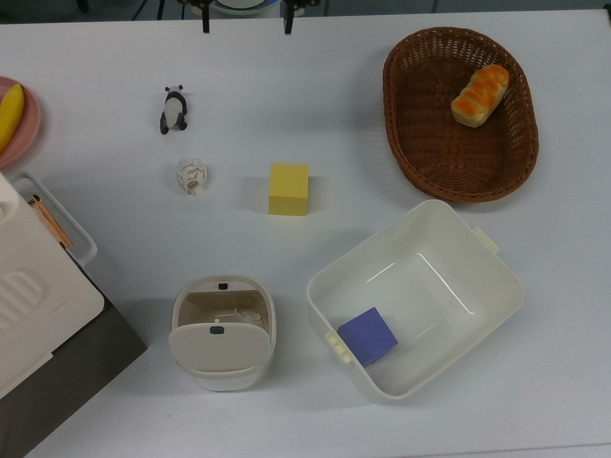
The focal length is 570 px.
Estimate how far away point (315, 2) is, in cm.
60.8
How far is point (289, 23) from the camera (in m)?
0.63
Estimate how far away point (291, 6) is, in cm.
61.0
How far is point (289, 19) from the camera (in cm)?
62.9
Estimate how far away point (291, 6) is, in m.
0.61
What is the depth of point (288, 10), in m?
0.62
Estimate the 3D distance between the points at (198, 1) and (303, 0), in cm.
11.2
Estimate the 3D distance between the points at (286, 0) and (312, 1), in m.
0.03
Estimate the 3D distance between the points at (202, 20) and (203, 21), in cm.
0.4
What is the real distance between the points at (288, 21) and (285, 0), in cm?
3.1
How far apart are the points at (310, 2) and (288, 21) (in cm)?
3.6
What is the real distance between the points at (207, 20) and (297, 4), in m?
0.10
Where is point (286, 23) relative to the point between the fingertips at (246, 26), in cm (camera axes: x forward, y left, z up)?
-1.5, -4.6, -0.2
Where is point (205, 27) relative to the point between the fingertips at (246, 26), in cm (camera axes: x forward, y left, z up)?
-1.6, 4.5, -0.7
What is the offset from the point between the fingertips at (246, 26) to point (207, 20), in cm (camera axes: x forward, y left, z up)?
-2.6, 4.1, -0.3
